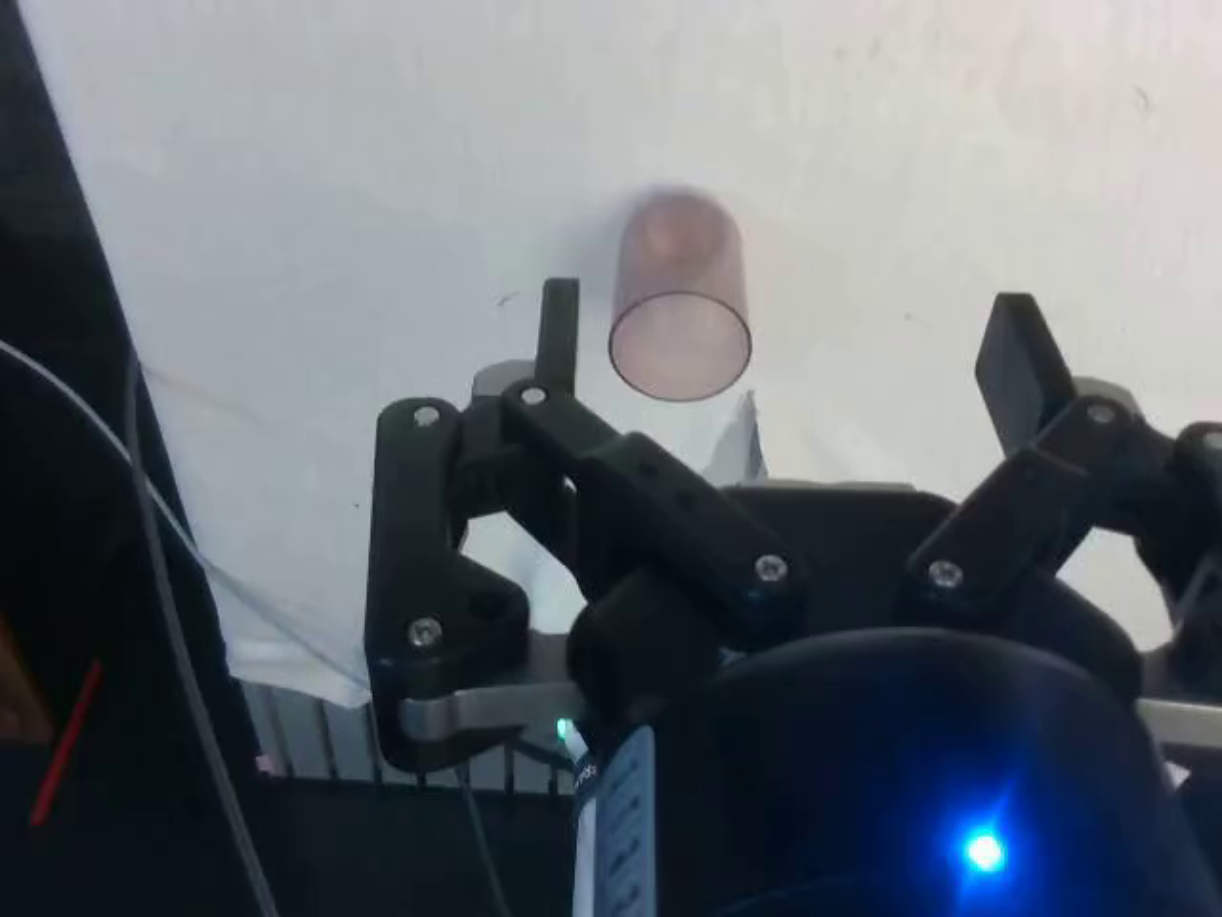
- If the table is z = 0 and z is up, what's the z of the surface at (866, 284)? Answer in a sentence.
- Relative to the table, the height of the surface at (866, 284) is 0.0 centimetres.
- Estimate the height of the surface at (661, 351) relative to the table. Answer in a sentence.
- The surface at (661, 351) is 8.6 centimetres above the table.
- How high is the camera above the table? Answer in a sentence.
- The lens's height over the table is 52.0 centimetres.
